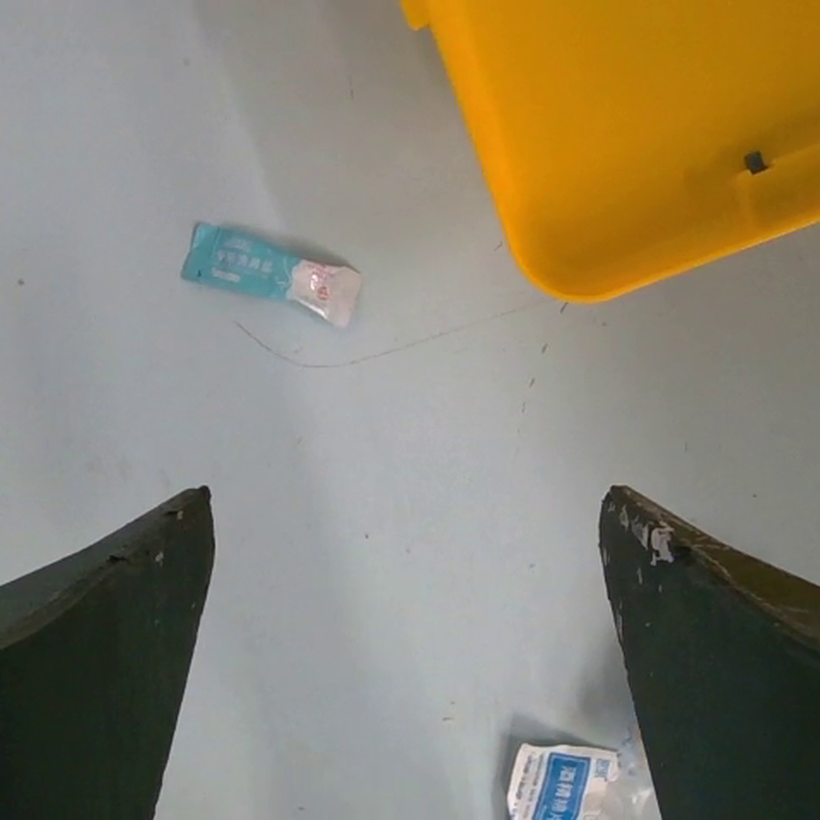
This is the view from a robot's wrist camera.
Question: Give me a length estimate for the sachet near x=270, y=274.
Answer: 7.5 cm.

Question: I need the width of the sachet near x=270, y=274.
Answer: 2.2 cm.

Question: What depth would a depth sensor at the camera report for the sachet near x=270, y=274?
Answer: 30.3 cm.

